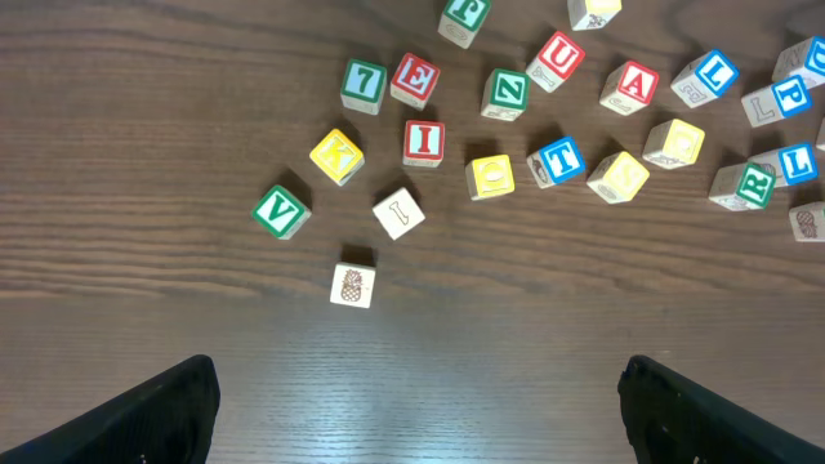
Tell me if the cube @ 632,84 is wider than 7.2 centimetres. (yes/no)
no
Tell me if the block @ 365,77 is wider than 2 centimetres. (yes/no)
yes
